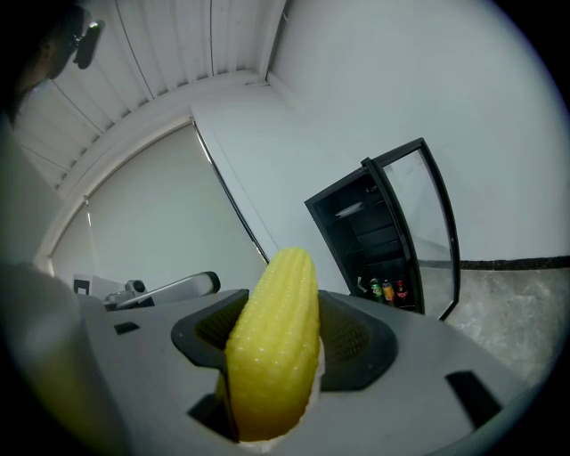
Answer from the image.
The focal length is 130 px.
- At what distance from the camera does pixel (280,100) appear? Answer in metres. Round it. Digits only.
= 1.24
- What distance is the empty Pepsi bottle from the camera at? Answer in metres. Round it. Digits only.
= Can't see any empty Pepsi bottle
